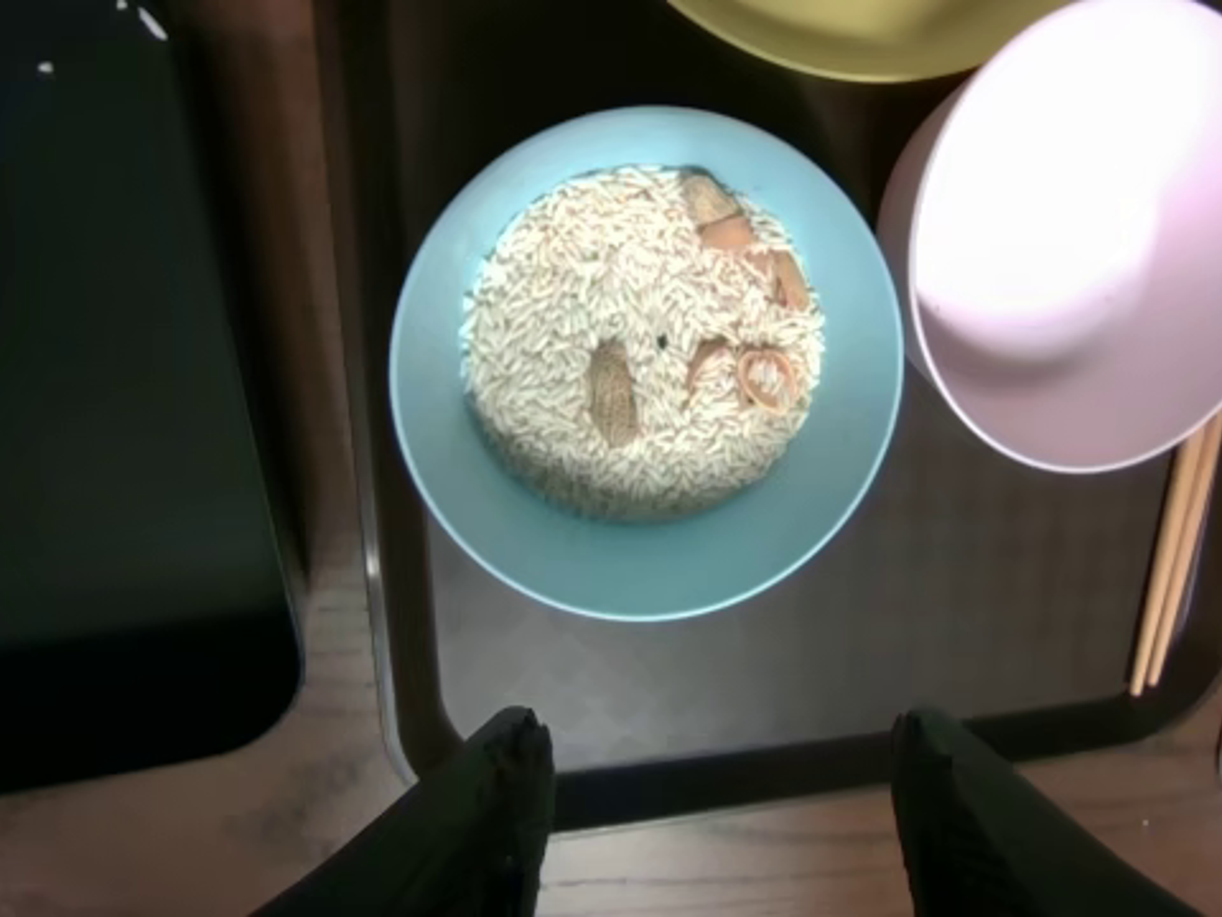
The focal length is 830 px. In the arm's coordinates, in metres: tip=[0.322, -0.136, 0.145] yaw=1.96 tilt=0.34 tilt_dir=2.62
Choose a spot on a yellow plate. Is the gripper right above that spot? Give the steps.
Yellow plate: pixel (846, 39)
Spot straight below the gripper: (574, 459)
Offset right in the image ≈ 0.077 m
Offset up in the image ≈ 0.111 m
Image right, in the arm's axes = (cos(yaw), sin(yaw)) = (cos(1.96), sin(1.96)) = (-0.379, 0.925)
Image up, in the arm's axes = (-sin(yaw), cos(yaw)) = (-0.925, -0.379)
Move = offset right × image right + offset up × image up = 0.077 × (-0.379, 0.925) + 0.111 × (-0.925, -0.379) = (-0.132, 0.029) m
Target = tip + move = (0.322, -0.136) + (-0.132, 0.029) = (0.190, -0.107) m
Length of the move = √((-0.132)² + 0.029²) = 0.135 m
Lined up (within 0.02 m)? 0.135 ≥ 0.02, so no
